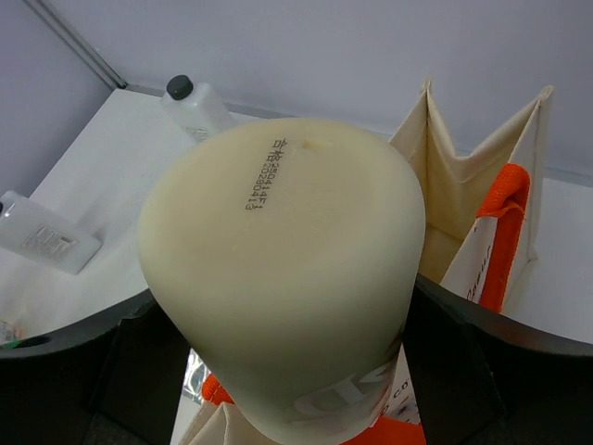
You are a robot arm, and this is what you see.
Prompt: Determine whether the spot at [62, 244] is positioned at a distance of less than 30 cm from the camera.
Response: No.

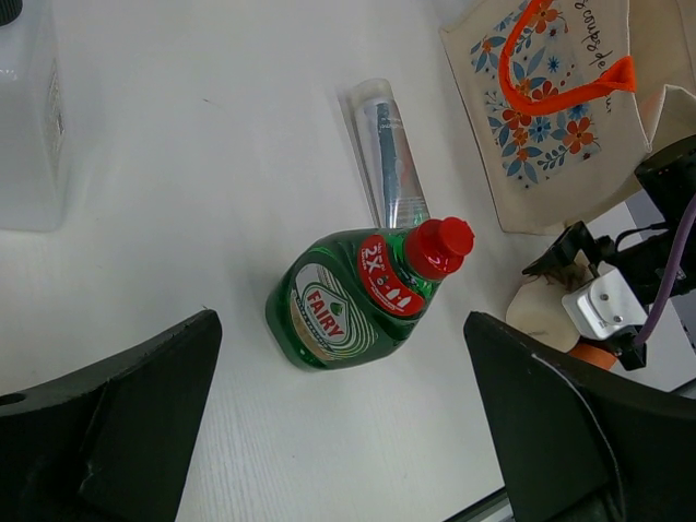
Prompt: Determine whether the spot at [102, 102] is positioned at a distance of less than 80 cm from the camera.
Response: Yes.

